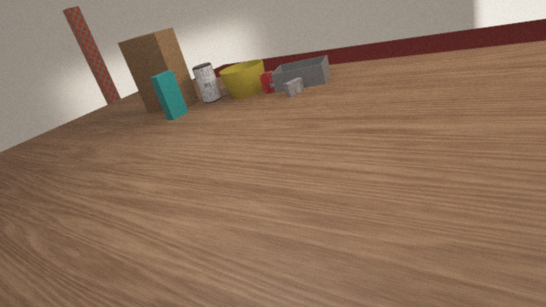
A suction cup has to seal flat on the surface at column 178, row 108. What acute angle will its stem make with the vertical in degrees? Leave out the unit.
90

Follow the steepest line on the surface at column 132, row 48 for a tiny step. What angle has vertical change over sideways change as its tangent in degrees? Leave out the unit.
90

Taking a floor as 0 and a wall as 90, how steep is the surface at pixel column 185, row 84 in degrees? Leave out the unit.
90

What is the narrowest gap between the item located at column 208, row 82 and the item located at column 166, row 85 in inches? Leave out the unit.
3

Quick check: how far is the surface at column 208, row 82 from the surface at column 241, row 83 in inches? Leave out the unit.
5

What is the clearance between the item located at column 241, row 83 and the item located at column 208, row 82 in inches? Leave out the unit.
1

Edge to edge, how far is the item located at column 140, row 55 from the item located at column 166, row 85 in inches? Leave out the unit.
1

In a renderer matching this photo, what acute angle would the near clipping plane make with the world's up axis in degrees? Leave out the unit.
24

